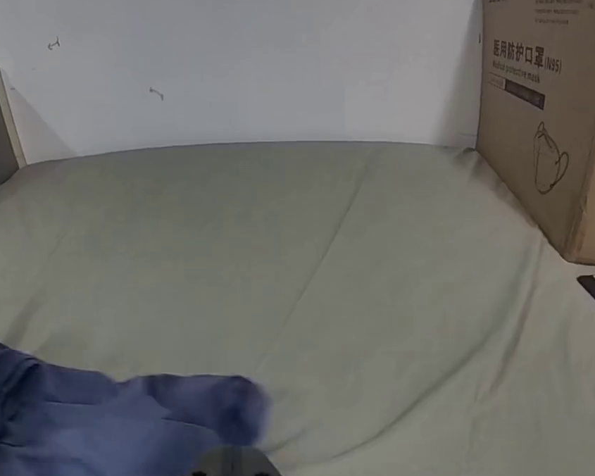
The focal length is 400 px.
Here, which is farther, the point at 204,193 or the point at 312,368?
the point at 204,193

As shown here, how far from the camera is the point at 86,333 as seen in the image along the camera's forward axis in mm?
429

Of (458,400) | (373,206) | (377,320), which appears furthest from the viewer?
(373,206)

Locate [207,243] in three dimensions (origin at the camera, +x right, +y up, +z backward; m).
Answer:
(-0.140, -0.007, -0.613)

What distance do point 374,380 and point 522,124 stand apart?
0.67 meters

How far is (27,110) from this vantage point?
1151mm

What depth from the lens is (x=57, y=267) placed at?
22.14 inches

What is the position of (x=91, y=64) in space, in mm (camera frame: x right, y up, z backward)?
(-618, 565, -1074)

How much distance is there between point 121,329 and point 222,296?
0.13 m

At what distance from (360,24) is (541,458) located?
1.03 meters

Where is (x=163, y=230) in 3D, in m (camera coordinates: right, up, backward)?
(-0.229, 0.015, -0.659)

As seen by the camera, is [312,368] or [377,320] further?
[377,320]

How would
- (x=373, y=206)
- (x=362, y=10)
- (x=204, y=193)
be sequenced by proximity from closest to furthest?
(x=373, y=206) → (x=204, y=193) → (x=362, y=10)

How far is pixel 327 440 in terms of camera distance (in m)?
0.31

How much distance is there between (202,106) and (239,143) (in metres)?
0.16

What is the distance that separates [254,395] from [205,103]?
3.209ft

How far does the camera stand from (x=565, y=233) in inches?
22.83

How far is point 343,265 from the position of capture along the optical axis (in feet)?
1.80

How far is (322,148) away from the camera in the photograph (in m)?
1.04

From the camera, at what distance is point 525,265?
1.805 feet

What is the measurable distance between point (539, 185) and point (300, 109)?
670 millimetres

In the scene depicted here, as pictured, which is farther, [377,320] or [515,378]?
[377,320]

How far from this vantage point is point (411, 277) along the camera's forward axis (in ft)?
1.72
